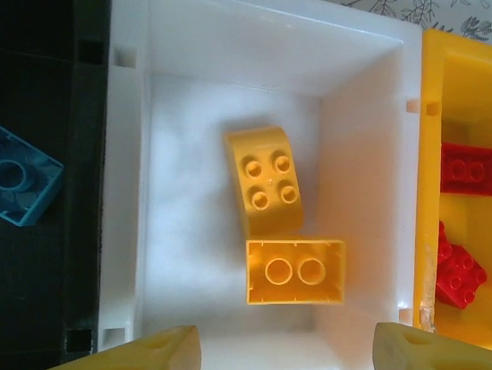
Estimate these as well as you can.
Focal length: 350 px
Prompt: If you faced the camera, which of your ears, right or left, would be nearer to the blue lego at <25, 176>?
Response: right

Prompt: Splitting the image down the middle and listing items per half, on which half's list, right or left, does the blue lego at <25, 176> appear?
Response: left

